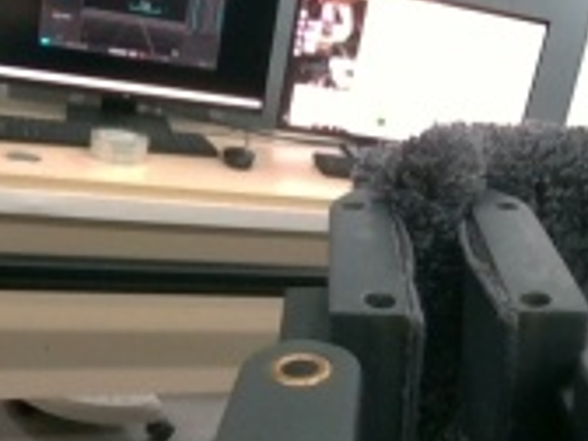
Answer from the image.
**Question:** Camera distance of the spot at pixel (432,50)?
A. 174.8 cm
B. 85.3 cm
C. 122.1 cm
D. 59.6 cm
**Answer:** A

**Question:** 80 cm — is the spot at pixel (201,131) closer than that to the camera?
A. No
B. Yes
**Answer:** A

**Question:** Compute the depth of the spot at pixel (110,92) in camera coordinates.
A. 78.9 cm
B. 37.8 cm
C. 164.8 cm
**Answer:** C

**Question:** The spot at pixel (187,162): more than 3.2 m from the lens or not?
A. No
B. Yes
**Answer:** A

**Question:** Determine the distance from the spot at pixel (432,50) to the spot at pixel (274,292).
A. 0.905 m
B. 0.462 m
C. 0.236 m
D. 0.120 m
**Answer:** A

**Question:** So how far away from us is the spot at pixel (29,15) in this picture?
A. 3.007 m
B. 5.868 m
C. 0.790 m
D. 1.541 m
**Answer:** D

